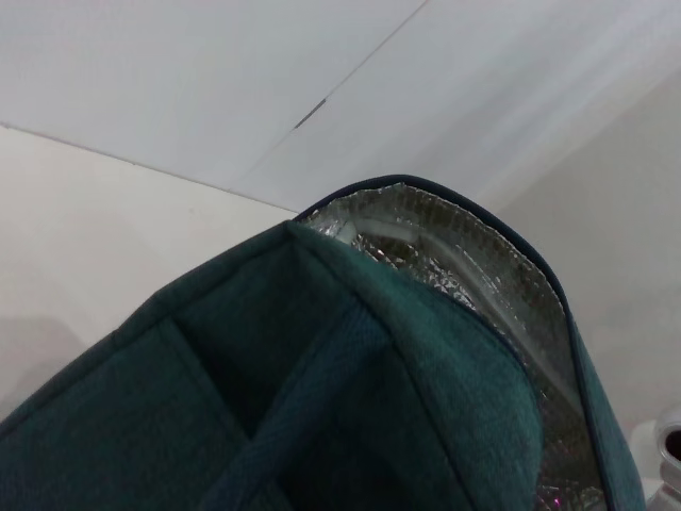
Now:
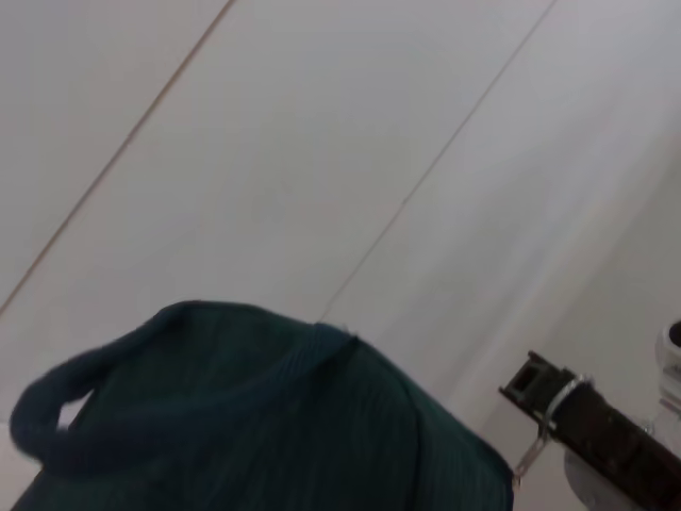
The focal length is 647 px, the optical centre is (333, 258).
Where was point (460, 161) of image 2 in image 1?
out of view
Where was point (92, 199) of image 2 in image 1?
out of view
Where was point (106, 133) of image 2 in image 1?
out of view
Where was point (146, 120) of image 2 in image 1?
out of view
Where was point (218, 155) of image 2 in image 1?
out of view
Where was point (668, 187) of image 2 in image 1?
out of view
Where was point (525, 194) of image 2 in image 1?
out of view
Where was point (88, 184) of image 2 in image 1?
out of view
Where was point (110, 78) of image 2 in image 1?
out of view
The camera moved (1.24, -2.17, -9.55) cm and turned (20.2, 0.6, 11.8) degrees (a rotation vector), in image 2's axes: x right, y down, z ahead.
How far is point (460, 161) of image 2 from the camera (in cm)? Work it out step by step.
In image 1: out of view, so can't triangulate
Estimated depth ≈ 81.5 cm
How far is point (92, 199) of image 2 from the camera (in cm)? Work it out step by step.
In image 1: out of view, so can't triangulate
Estimated depth ≈ 44.1 cm
